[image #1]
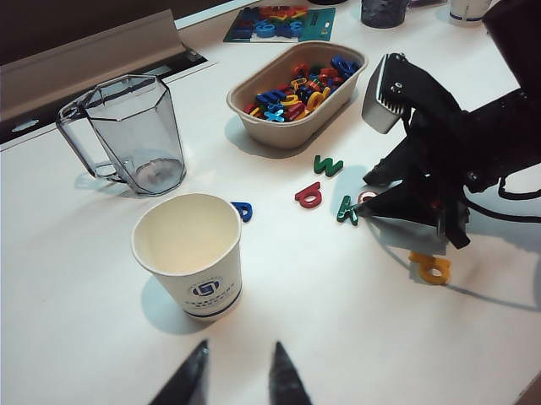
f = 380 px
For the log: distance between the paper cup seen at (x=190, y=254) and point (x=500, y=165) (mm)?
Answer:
It's about 245 millimetres.
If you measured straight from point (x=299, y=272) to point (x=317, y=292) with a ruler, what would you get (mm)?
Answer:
Just about 25 millimetres.
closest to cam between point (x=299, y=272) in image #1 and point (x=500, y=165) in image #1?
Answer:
Point (x=500, y=165) in image #1, by the look of it.
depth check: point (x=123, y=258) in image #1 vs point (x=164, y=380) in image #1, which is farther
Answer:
Point (x=123, y=258) in image #1 is further away.
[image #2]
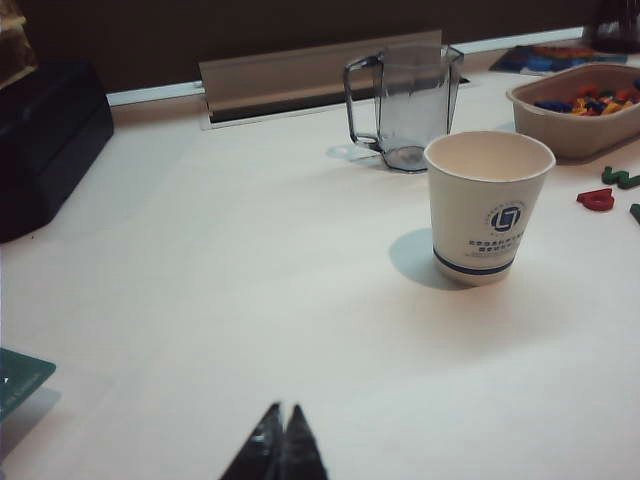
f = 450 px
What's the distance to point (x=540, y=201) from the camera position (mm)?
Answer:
392 millimetres or so.
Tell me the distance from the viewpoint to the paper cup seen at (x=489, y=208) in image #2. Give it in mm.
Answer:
I'd estimate 272 millimetres.
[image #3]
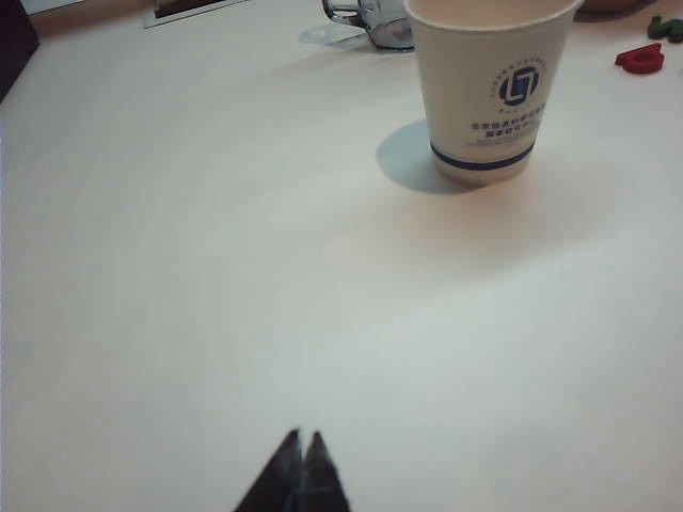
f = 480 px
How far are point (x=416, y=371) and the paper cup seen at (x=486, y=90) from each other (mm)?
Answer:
The distance is about 128 millimetres.
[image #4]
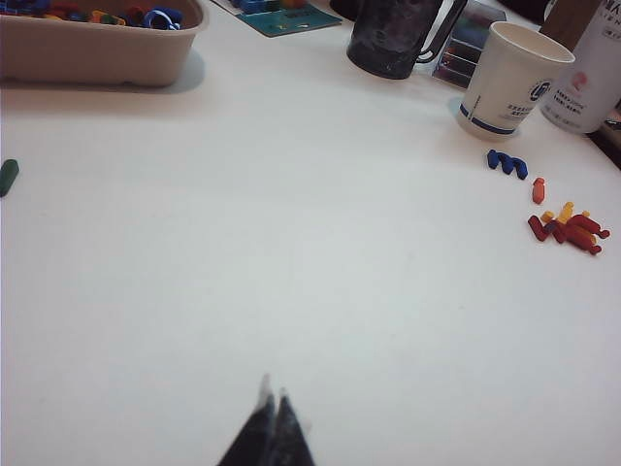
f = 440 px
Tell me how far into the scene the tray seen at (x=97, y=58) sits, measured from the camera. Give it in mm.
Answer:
Around 287 millimetres.
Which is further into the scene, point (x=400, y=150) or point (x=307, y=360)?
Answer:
Point (x=400, y=150), it's more distant.
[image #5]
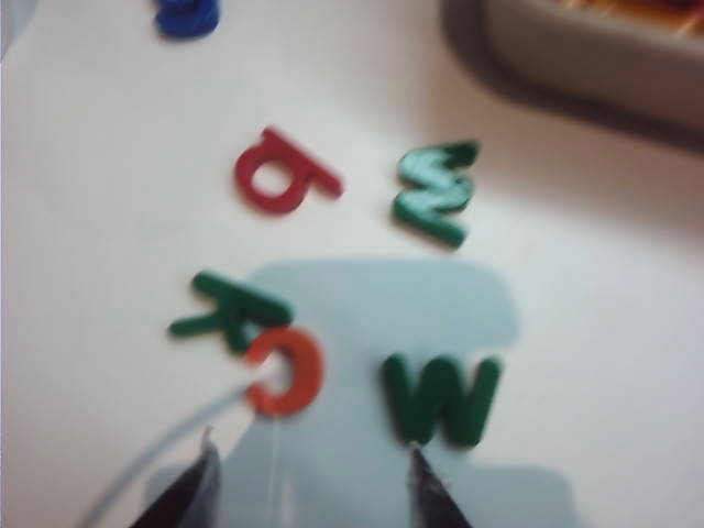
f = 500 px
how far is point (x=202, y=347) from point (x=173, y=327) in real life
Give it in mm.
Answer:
I get 10 millimetres.
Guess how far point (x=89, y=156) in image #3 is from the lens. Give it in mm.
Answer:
Around 337 millimetres.
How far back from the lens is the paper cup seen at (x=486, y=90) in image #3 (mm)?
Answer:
218 millimetres from the camera.
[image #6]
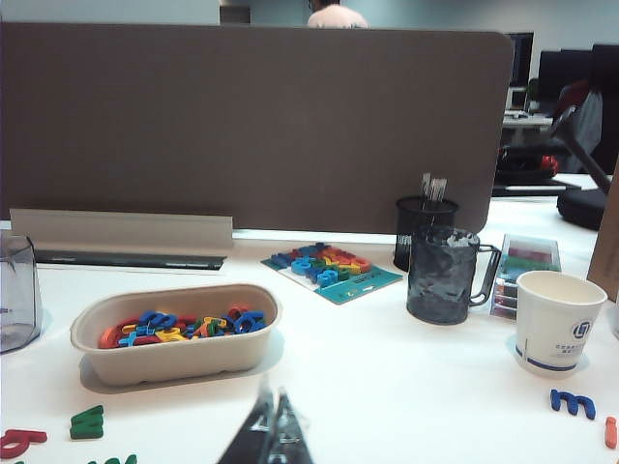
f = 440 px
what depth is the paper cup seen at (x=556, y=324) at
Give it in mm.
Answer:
Depth: 397 millimetres.
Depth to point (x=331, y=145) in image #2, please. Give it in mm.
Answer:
Roughly 519 millimetres from the viewpoint.
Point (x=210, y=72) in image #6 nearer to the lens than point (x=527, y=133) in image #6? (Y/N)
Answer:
Y
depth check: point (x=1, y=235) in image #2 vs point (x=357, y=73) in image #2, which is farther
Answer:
Probably point (x=357, y=73) in image #2.
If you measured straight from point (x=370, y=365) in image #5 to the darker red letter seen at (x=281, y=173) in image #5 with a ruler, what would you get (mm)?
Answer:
My estimate is 67 millimetres.
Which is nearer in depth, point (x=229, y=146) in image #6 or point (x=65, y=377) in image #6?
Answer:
Point (x=65, y=377) in image #6 is closer to the camera.
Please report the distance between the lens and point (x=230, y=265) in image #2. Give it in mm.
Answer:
Its depth is about 349 millimetres.
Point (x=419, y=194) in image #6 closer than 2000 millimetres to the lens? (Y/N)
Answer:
Y
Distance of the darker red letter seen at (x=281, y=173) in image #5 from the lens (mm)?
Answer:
Around 161 millimetres.
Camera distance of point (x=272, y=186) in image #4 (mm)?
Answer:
I'd estimate 282 millimetres.
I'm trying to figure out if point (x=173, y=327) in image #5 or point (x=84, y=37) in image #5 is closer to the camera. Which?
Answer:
Point (x=173, y=327) in image #5, it seems.
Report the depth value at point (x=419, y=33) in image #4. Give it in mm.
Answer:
Estimated at 430 millimetres.
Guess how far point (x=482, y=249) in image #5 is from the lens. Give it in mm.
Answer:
Estimated at 152 millimetres.
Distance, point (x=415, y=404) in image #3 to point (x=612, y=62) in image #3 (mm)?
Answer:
Roughly 277 millimetres.
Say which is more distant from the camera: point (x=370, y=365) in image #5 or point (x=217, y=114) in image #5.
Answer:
Point (x=217, y=114) in image #5, by depth.
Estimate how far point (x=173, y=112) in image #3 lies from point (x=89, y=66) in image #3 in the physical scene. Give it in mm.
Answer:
Somewhere around 152 millimetres.
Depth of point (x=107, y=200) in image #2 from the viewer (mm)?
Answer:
Depth: 446 millimetres.
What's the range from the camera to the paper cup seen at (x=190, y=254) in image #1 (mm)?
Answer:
Roughly 317 millimetres.
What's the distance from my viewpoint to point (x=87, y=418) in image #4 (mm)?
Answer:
It's roughly 161 millimetres from the lens.
